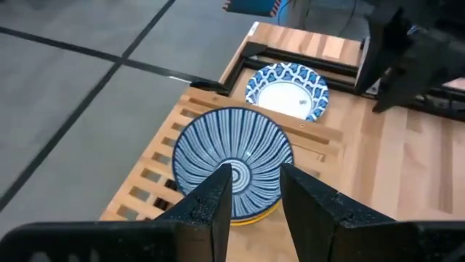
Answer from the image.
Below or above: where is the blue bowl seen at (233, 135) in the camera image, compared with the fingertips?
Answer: above
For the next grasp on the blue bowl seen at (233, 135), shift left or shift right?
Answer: left
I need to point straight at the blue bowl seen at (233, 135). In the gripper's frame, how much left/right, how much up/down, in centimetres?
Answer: left: 1.2 centimetres; down: 3.9 centimetres
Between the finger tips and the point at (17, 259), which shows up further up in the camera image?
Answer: the finger tips
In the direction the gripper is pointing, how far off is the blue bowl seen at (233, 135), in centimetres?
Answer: roughly 15.5 centimetres
